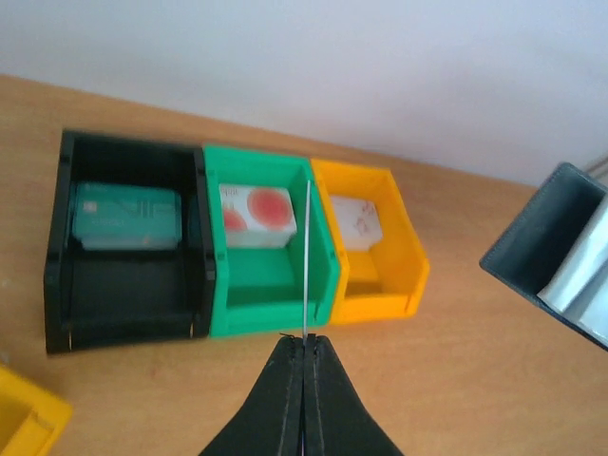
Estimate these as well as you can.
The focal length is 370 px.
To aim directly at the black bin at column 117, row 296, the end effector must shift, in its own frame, down.
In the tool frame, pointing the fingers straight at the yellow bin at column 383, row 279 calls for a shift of 0.10 metres right and 0.19 metres down.
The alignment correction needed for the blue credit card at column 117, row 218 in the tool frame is 0.18 metres left and 0.07 metres down.
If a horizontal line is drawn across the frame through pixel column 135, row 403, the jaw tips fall above it.
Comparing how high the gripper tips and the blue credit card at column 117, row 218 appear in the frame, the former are lower.
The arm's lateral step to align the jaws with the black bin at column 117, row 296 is 0.17 metres left.
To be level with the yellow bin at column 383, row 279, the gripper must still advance 0.32 metres.
